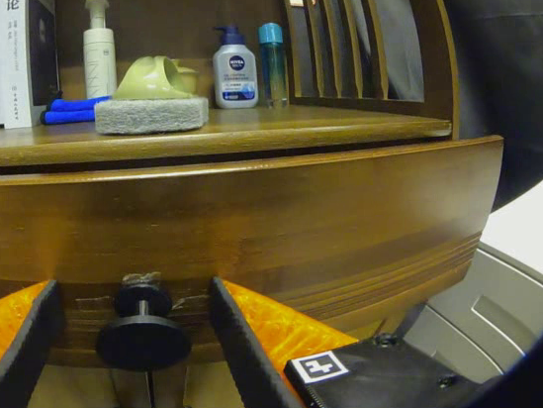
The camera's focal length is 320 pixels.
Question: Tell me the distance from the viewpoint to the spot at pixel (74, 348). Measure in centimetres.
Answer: Approx. 14 cm

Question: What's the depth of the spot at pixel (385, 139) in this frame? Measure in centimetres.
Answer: Approx. 22 cm

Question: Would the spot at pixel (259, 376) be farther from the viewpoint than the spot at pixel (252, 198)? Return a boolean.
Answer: False

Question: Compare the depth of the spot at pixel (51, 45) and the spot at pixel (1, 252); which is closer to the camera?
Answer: The spot at pixel (1, 252)

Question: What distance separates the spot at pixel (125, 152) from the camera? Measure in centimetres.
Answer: Approx. 17 cm

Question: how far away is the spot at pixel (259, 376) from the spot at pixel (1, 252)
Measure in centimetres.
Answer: Approx. 13 cm

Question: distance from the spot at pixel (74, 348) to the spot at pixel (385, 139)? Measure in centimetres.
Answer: Approx. 25 cm

